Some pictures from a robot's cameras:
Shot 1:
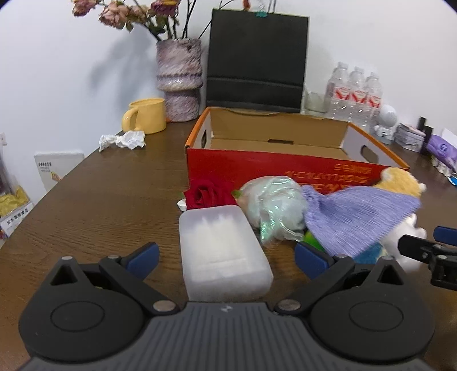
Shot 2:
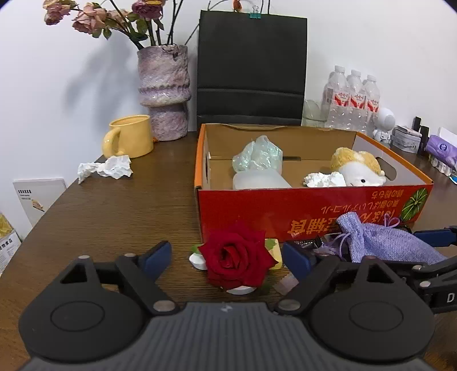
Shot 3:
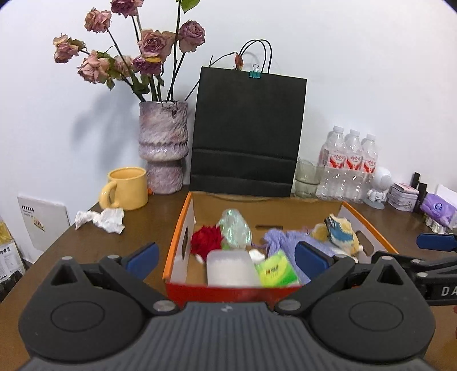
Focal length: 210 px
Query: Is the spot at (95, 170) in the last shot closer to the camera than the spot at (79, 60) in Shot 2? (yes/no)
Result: No.
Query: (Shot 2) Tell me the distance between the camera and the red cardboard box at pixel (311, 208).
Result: Roughly 0.194 m.
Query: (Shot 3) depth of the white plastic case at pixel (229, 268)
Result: Roughly 0.264 m.
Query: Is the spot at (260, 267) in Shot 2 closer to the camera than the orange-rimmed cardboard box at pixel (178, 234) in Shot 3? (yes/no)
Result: Yes.
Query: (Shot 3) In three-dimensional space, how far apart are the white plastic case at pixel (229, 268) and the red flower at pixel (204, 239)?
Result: Roughly 0.071 m.
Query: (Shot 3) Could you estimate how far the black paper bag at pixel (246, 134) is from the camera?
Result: Roughly 0.487 m.
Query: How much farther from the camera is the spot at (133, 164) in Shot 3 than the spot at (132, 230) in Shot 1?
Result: 0.415 m.
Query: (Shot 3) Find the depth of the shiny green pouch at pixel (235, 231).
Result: Roughly 0.332 m.
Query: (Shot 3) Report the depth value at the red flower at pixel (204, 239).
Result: Roughly 0.318 m.
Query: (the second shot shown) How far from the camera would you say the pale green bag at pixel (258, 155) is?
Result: Roughly 0.308 m.
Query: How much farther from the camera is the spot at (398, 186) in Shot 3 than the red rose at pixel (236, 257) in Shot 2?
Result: 0.441 m.
